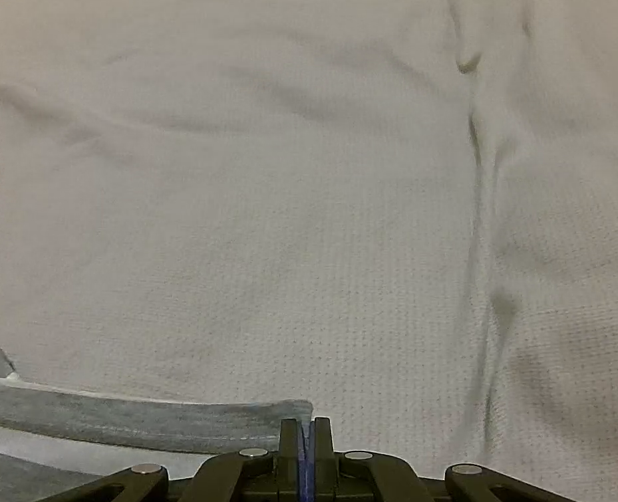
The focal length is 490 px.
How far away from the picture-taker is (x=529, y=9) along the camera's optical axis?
28.6 cm

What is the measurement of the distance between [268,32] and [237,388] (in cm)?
24.7

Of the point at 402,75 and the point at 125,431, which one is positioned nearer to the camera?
the point at 125,431

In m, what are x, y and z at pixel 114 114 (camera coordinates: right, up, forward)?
(-0.114, 0.084, 0.273)

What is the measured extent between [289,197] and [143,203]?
0.068 meters

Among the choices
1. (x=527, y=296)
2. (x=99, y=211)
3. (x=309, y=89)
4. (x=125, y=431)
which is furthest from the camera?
(x=309, y=89)

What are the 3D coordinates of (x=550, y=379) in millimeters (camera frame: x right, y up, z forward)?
(85, -43, 156)

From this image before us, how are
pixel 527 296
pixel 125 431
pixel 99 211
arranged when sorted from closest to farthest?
pixel 125 431 < pixel 527 296 < pixel 99 211

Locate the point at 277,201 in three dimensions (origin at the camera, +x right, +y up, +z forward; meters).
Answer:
(-0.014, 0.022, 0.224)

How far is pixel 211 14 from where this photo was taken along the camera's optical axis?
0.342 m

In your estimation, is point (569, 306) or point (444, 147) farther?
point (444, 147)

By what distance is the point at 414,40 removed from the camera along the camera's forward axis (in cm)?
30.5

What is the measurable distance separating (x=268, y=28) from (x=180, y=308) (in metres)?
0.222

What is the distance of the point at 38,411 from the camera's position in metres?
0.146

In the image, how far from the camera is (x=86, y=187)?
0.765ft

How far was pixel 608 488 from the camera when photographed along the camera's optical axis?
0.129 meters

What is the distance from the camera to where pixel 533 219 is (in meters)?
0.195

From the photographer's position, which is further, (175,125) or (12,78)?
(12,78)

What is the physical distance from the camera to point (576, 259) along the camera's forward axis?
176mm

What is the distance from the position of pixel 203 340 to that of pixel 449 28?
0.870ft

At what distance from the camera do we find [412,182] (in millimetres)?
227

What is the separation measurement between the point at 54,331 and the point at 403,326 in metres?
0.142
